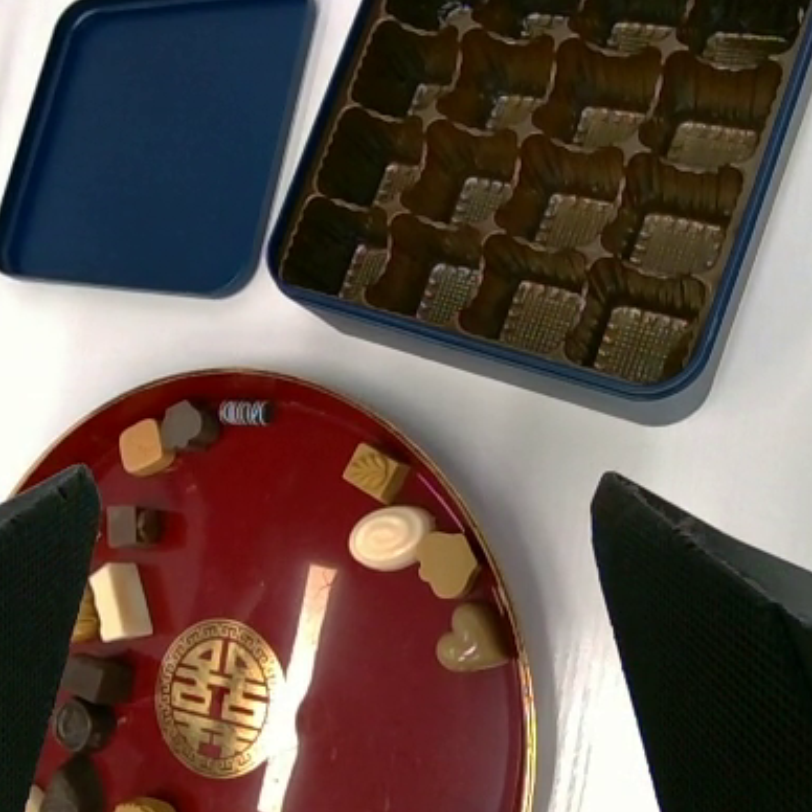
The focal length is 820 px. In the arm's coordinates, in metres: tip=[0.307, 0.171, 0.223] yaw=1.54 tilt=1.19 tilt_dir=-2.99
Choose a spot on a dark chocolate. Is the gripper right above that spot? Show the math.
Dark chocolate: at (72, 802)
Spot straight below the gripper: (562, 566)
Error right in the picture ≈ -0.230 m
Error up in the picture ≈ -0.104 m
Picture right, in the arm's axes = (cos(yaw), sin(yaw)) = (cos(1.54), sin(1.54)) = (0.031, 1.000)
Picture up, in the arm's axes = (-sin(yaw), cos(yaw)) = (-1.000, 0.031)
Move = error right × picture right + error up × picture up = -0.230 × (0.031, 1.000) + (-0.104) × (-1.000, 0.031) = (0.097, -0.233) m
New position = tip + move = (0.307, 0.171) + (0.097, -0.233) = (0.404, -0.062) m
Length of the move = √(0.097² + (-0.233)²) = 0.252 m
Lined up (within 0.02 m)? 0.252 ≥ 0.02, so no
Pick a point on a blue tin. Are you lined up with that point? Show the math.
Blue tin: at (532, 193)
Spot straight below the gripper: (562, 566)
Error right in the picture ≈ 0.003 m
Error up in the picture ≈ 0.151 m
Picture right, in the arm's axes = (cos(yaw), sin(yaw)) = (cos(1.54), sin(1.54)) = (0.031, 1.000)
Picture up, in the arm's axes = (-sin(yaw), cos(yaw)) = (-1.000, 0.031)
Move = error right × picture right + error up × picture up = 0.003 × (0.031, 1.000) + 0.151 × (-1.000, 0.031) = (-0.151, 0.008) m
New position = tip + move = (0.307, 0.171) + (-0.151, 0.008) = (0.156, 0.179) m
Length of the move = √((-0.151)² + 0.008²) = 0.151 m
Lined up (within 0.02 m)? 0.151 ≥ 0.02, so no
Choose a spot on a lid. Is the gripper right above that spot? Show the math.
Lid: at (151, 147)
Spot straight below the gripper: (562, 566)
Error right in the picture ≈ -0.219 m
Error up in the picture ≈ 0.242 m
Picture right, in the arm's axes = (cos(yaw), sin(yaw)) = (cos(1.54), sin(1.54)) = (0.031, 1.000)
Picture up, in the arm's axes = (-sin(yaw), cos(yaw)) = (-1.000, 0.031)
Move = error right × picture right + error up × picture up = -0.219 × (0.031, 1.000) + 0.242 × (-1.000, 0.031) = (-0.249, -0.211) m
New position = tip + move = (0.307, 0.171) + (-0.249, -0.211) = (0.058, -0.040) m
Length of the move = √((-0.249)² + (-0.211)²) = 0.326 m
Lined up (within 0.02 m)? 0.326 ≥ 0.02, so no
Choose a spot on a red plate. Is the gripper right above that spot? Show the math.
Red plate: at (407, 754)
Spot straight below the gripper: (562, 566)
Error right in the picture ≈ -0.068 m
Error up in the picture ≈ -0.075 m
Picture right, in the arm's axes = (cos(yaw), sin(yaw)) = (cos(1.54), sin(1.54)) = (0.031, 1.000)
Picture up, in the arm's axes = (-sin(yaw), cos(yaw)) = (-1.000, 0.031)
Move = error right × picture right + error up × picture up = -0.068 × (0.031, 1.000) + (-0.075) × (-1.000, 0.031) = (0.073, -0.070) m
New position = tip + move = (0.307, 0.171) + (0.073, -0.070) = (0.380, 0.101) m
Length of the move = √(0.073² + (-0.070)²) = 0.101 m
Lined up (within 0.02 m)? 0.101 ≥ 0.02, so no
